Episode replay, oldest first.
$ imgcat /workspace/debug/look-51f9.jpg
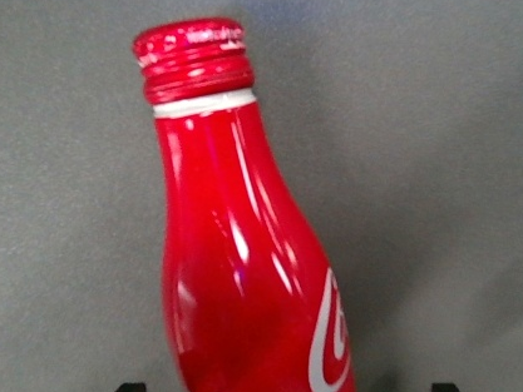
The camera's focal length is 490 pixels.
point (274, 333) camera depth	5.0 inches.
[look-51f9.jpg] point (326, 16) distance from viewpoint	5.6 inches.
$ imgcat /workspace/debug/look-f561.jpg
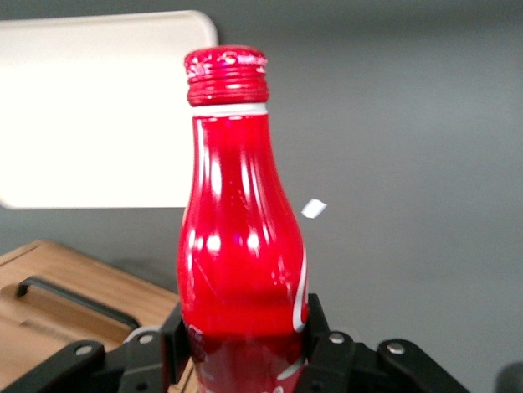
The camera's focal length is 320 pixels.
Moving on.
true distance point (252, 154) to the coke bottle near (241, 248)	1.3 inches.
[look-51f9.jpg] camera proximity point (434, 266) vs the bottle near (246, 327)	The bottle near (246, 327).
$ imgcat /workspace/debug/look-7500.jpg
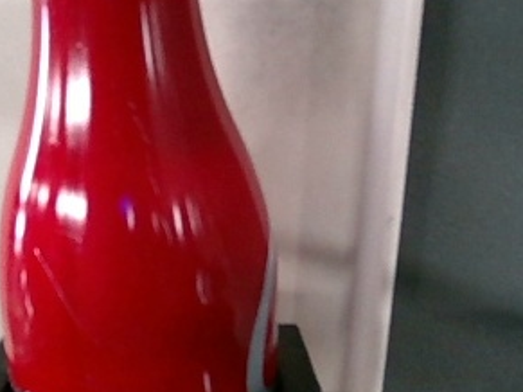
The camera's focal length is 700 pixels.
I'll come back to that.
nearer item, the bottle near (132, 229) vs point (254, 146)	The bottle near (132, 229).
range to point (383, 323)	7.4 inches.
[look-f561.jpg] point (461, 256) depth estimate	18.4 inches.
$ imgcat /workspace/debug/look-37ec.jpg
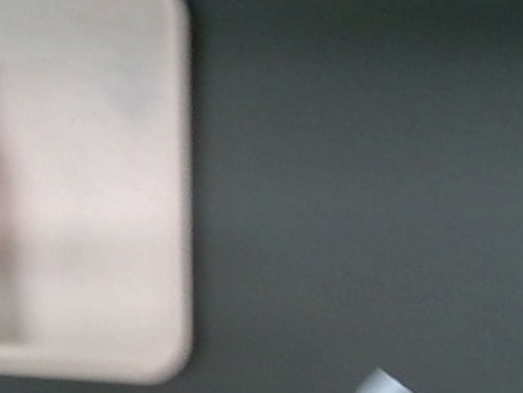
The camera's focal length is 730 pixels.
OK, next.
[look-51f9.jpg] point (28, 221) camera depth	6.4 inches.
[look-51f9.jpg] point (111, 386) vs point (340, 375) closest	Point (340, 375).
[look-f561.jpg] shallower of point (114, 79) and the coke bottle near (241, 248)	The coke bottle near (241, 248).
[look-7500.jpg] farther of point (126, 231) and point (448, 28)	Point (448, 28).
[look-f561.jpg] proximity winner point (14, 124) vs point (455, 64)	Point (455, 64).
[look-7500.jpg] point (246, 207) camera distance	4.7 inches.
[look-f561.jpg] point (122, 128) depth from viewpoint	18.5 inches.
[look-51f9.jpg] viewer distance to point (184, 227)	5.2 inches.
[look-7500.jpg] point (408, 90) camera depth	6.7 inches.
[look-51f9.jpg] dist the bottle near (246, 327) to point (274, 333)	0.3 inches.
